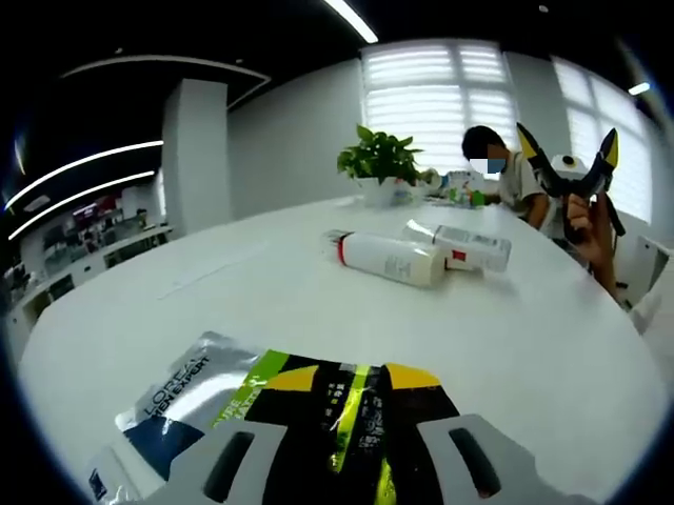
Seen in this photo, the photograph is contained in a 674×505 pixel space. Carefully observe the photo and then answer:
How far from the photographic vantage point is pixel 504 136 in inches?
61.62

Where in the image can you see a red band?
(340, 248)

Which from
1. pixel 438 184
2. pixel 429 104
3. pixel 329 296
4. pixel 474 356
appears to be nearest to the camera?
pixel 474 356

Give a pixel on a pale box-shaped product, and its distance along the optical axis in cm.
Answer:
(469,247), 19.9 cm

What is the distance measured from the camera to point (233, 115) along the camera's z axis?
2790mm

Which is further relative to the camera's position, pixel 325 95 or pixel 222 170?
pixel 222 170

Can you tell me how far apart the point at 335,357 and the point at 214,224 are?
2968 millimetres

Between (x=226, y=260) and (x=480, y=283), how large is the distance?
39.1 cm

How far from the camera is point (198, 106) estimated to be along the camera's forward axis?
1.808 meters

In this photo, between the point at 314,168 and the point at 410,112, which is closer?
the point at 410,112

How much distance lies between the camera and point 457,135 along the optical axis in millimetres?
1812

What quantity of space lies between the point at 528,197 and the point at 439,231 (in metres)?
0.906

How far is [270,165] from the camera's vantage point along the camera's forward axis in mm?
2759

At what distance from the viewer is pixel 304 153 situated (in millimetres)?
2494

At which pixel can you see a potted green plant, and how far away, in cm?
(377, 158), 83.5 cm

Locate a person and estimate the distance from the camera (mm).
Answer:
(512, 188), 804 mm

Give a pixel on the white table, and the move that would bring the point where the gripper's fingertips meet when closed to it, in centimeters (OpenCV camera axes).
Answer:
(527, 347), offset (13.0, 0.8, -1.1)

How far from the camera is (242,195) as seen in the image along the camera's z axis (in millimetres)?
3126

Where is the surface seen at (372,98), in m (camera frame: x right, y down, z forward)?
(0.278, -1.916, 2.016)

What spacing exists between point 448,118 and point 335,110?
128.7 centimetres

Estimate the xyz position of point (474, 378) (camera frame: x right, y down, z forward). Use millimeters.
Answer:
(76, 67, 106)

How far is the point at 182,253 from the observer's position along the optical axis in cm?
46.1
